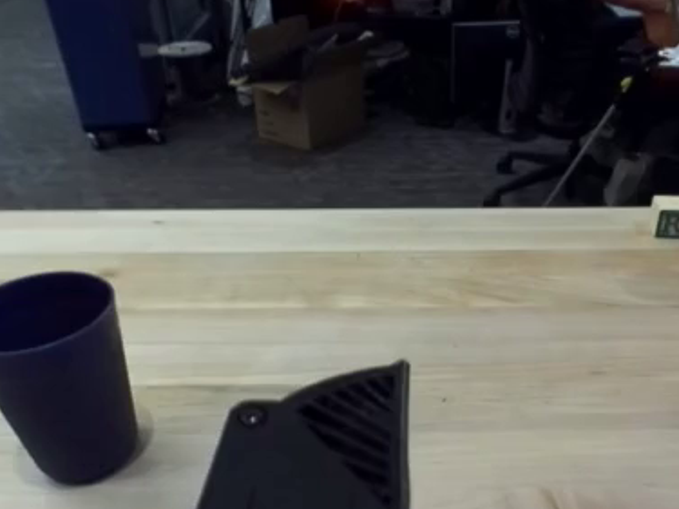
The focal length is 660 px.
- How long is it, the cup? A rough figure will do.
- About 5 in
